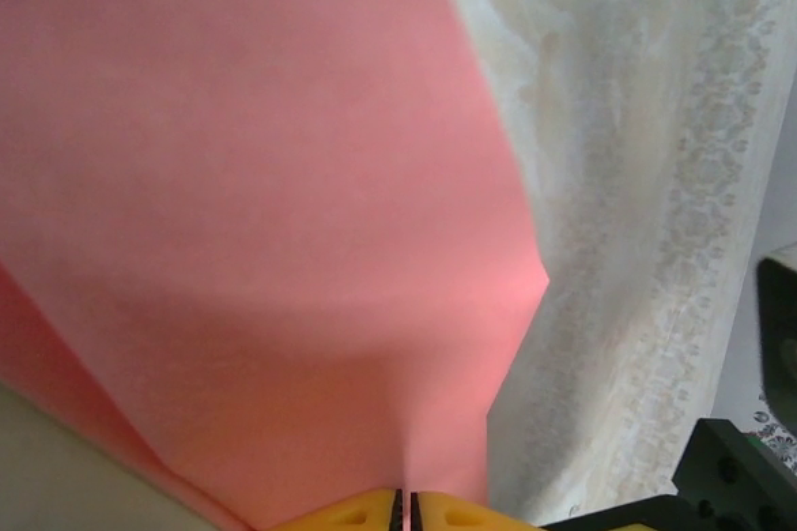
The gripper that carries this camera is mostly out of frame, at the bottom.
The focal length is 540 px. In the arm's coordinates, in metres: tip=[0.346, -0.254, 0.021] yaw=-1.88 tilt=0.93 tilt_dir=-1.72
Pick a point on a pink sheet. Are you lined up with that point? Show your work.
Pink sheet: pixel (257, 267)
Going straight down, the gripper lands at: (376, 501)
Error right in the image ≈ -0.022 m
Error up in the image ≈ 0.047 m
Image right, in the arm's axes = (cos(yaw), sin(yaw)) = (cos(-1.88), sin(-1.88)) = (-0.304, -0.953)
Image up, in the arm's axes = (-sin(yaw), cos(yaw)) = (0.953, -0.304)
Move = error right × image right + error up × image up = -0.022 × (-0.304, -0.953) + 0.047 × (0.953, -0.304) = (0.051, 0.007) m
New position = tip + move = (0.346, -0.254) + (0.051, 0.007) = (0.397, -0.247) m
Length of the move = √(0.051² + 0.007²) = 0.051 m
Lined up (within 0.02 m)? 0.051 ≥ 0.02, so no
